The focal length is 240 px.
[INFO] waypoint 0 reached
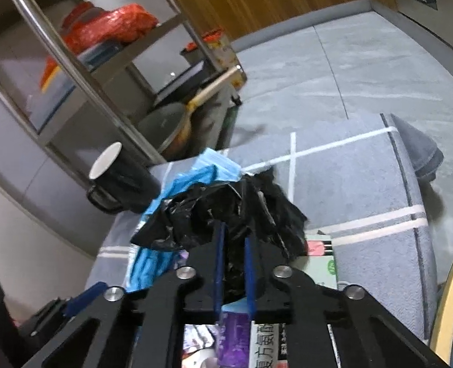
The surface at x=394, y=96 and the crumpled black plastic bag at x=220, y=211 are 72 centimeters apart.
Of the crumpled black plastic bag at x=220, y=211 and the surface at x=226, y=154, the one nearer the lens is the crumpled black plastic bag at x=220, y=211.
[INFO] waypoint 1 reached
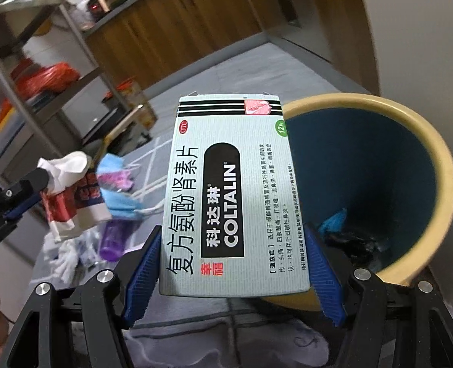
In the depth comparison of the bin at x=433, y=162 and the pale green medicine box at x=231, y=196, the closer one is the pale green medicine box.
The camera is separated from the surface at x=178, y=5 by 128 centimeters.
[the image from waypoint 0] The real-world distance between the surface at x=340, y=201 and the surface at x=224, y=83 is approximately 56 centimeters.
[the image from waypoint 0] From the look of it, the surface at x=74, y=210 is 64 centimeters from the camera.
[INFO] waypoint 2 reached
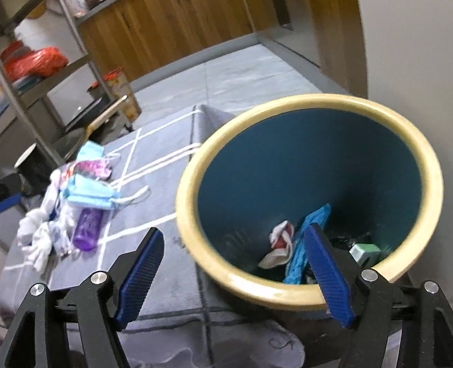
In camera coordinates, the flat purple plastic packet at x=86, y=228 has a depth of 27 centimeters.
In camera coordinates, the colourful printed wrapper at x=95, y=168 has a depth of 38 centimeters.
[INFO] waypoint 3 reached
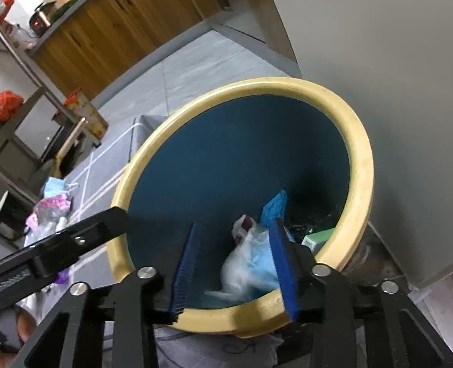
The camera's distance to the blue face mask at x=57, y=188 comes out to 42 centimeters.
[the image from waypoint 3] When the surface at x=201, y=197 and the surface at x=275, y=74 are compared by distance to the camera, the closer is the surface at x=201, y=197.
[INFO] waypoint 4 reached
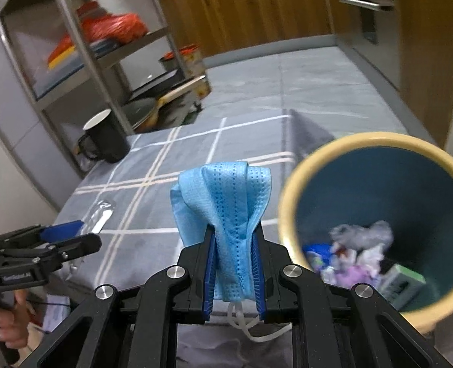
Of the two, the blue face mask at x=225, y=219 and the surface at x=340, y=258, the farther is the surface at x=340, y=258.
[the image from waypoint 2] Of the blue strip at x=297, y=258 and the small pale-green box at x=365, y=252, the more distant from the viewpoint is the blue strip.
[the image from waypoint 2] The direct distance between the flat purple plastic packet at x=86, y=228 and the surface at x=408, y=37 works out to 45 centimeters.
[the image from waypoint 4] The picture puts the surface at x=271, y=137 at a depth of 40 centimeters.
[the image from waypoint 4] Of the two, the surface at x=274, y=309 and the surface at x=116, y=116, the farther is the surface at x=116, y=116.
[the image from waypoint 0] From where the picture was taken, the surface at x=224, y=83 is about 67 centimeters away.
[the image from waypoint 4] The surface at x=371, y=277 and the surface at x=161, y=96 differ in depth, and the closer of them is the surface at x=371, y=277.
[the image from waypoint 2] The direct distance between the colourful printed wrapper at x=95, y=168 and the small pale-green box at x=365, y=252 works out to 45 centimeters.
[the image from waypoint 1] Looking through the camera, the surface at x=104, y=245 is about 29 centimeters away.
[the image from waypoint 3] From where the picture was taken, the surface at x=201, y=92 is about 90 centimeters away.
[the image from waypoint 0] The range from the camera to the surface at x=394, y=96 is 55 centimeters.
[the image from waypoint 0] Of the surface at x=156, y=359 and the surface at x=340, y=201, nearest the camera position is the surface at x=156, y=359.
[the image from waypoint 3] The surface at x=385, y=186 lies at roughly 23 centimeters from the camera.
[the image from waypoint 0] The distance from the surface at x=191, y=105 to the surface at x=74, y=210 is 51 centimeters.
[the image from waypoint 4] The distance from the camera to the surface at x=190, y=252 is 10 centimeters.
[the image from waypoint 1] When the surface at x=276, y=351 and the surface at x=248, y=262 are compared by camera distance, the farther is the surface at x=276, y=351.
